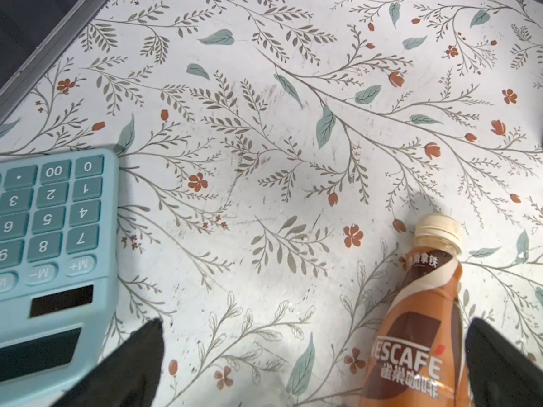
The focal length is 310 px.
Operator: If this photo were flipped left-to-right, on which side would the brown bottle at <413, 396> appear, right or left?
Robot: left
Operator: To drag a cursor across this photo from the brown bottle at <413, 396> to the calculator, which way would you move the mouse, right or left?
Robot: left
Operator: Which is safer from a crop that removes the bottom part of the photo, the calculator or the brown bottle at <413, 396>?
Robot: the calculator
